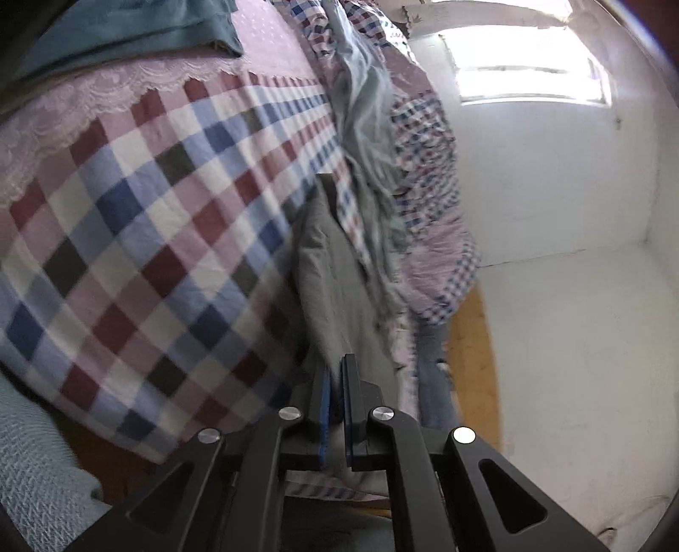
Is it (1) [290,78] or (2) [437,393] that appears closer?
(1) [290,78]

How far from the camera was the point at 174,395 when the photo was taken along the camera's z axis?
0.477 feet

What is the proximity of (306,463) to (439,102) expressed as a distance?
3.768 ft

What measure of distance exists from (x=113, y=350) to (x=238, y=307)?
0.096 m

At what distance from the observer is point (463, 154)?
1186 mm

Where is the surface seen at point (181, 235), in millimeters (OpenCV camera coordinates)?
(-94, -37, 138)

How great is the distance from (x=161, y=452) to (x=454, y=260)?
3.786 feet

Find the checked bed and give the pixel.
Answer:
(140, 238)

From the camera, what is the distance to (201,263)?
152 millimetres

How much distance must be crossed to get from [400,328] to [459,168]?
107.3 centimetres

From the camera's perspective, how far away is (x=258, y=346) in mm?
196

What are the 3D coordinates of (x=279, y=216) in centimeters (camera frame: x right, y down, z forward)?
(-5.0, -7.2, 23.0)

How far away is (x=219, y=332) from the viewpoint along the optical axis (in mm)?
167

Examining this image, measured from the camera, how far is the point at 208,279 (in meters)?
0.157

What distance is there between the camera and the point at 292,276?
23.1cm

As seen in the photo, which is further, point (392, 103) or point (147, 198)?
point (392, 103)

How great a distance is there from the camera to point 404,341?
861mm

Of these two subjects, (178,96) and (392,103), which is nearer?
(178,96)
